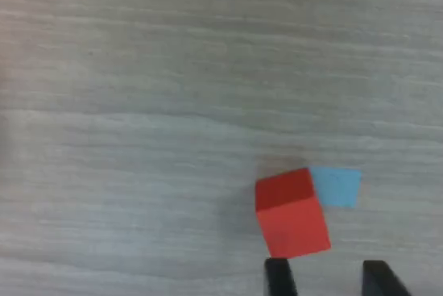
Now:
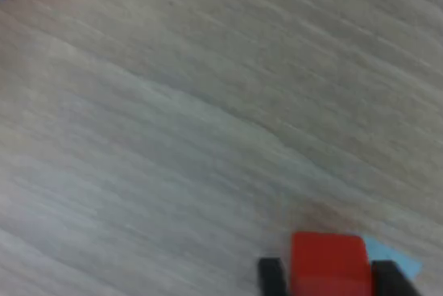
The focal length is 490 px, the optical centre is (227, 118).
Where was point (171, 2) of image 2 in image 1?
[90, 52]
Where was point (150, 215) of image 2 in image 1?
[146, 211]
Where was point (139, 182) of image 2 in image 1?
[128, 190]
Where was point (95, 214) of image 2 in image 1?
[107, 225]
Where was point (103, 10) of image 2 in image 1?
[45, 77]
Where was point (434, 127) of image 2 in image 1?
[321, 67]
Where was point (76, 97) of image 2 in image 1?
[54, 146]
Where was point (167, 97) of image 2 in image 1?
[119, 121]
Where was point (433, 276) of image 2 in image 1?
[373, 176]
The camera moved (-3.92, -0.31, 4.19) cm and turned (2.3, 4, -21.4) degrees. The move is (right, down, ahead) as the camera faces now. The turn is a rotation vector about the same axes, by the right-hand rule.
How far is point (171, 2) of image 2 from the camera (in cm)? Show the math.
In image 1: (90, 52)
Lens distortion: small
Without the rotation = (90, 52) rotated by (-2.3, -4, 21.4) degrees = (85, 18)
Disparity in x = 85 − 171 = -86 px
Pixels from centre = 85 − 227 = -142 px
Depth = (focal length × move right − pixels from centre × move ahead) / disparity = (490 × (-3.92) − (-142) × 4.19) / (-86) = (-1920.8 − (-594.98)) / (-86) = -1325.82 / (-86) = 15.4 cm
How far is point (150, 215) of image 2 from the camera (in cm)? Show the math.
In image 1: (146, 211)
Lens distortion: small
Without the rotation = (146, 211) rotated by (-2.3, -4, 21.4) degrees = (78, 189)
Disparity in x = 78 − 150 = -72 px
Pixels from centre = 78 − 227 = -149 px
Depth = (focal length × move right − pixels from centre × move ahead) / disparity = (490 × (-3.92) − (-149) × 4.19) / (-72) = (-1920.8 − (-624.31)) / (-72) = -1296.49 / (-72) = 18.0 cm
